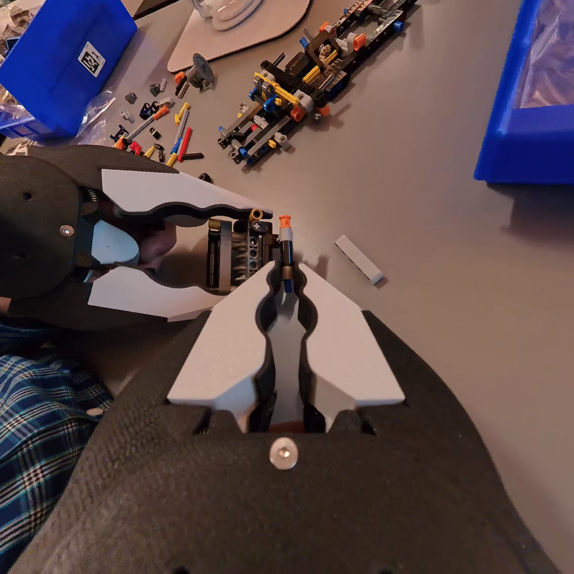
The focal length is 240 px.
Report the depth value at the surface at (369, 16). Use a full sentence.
The camera depth at the surface at (369, 16) is 222 mm.
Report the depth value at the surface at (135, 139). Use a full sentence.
The camera depth at the surface at (135, 139) is 337 mm.
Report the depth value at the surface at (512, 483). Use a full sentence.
The camera depth at the surface at (512, 483) is 101 mm.
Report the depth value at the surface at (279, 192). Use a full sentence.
The camera depth at the surface at (279, 192) is 203 mm.
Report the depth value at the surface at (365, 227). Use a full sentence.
The camera depth at the surface at (365, 227) is 163 mm.
